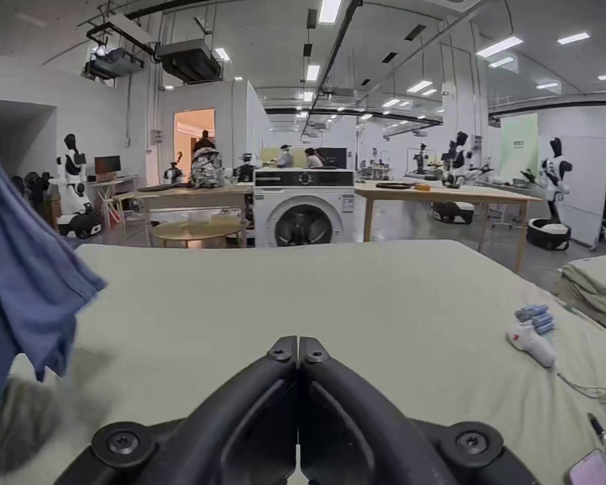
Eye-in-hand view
Operator: At what distance from the camera does the spot at (x=141, y=58) appear?
A) 4.10 m
B) 2.66 m
Robot: A
Operator: How far is the spot at (x=411, y=381) from me, looking through this camera?
A) 0.20 m
B) 0.35 m
Robot: B
Operator: Depth reading at the spot at (x=480, y=115)?
A) 2.83 m
B) 4.97 m
Robot: B
Operator: Ranking the spot at (x=251, y=34) and the spot at (x=503, y=128) by distance from the camera, which comes out farther?
A) the spot at (x=251, y=34)
B) the spot at (x=503, y=128)
Robot: A
Operator: How far does the camera sit from the spot at (x=399, y=269)?
A) 2.94 m
B) 0.40 m
C) 1.51 m
D) 0.78 m
Robot: D
Operator: What's the camera depth reading for the spot at (x=292, y=42)?
A) 6.79 m
B) 4.27 m
C) 2.69 m
D) 10.79 m
Robot: A
Operator: The spot at (x=503, y=128) and the spot at (x=399, y=269): distance?
A) 2.88 m
B) 0.81 m
C) 1.53 m
D) 5.41 m
Robot: D
Operator: dist the spot at (x=141, y=58) to the spot at (x=251, y=34)?
A) 5.48 m
B) 8.24 m
C) 3.64 m
Robot: C
